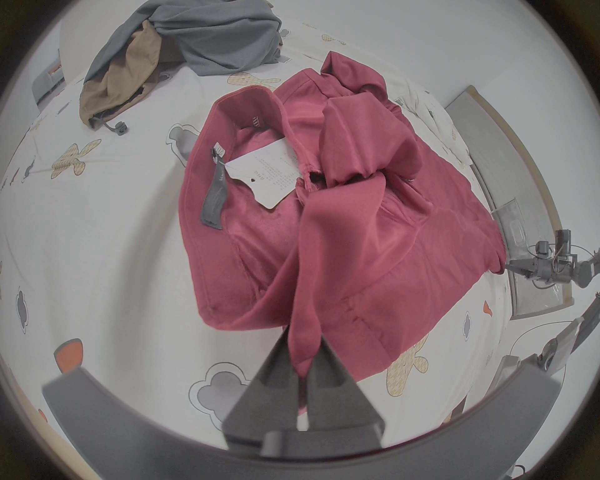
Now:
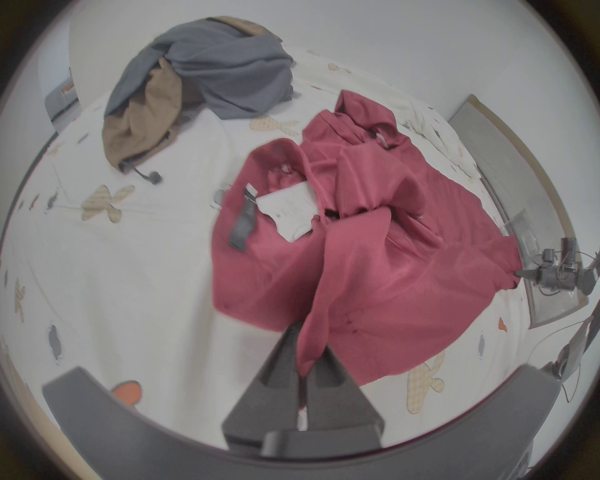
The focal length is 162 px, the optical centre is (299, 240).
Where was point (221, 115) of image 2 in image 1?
[199, 72]
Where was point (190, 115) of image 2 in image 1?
[168, 74]
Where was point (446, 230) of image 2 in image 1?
[436, 200]
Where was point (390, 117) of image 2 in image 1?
[380, 80]
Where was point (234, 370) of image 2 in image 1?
[175, 332]
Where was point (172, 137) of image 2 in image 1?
[146, 92]
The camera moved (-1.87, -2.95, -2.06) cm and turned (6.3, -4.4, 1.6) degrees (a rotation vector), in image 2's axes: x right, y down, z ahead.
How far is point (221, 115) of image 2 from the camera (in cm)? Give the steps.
In image 1: (199, 72)
Lens distortion: too large to triangulate
Depth by eye ≈ 19.8 cm
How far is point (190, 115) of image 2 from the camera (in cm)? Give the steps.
In image 1: (168, 74)
Lens distortion: too large to triangulate
Depth by eye ≈ 19.5 cm
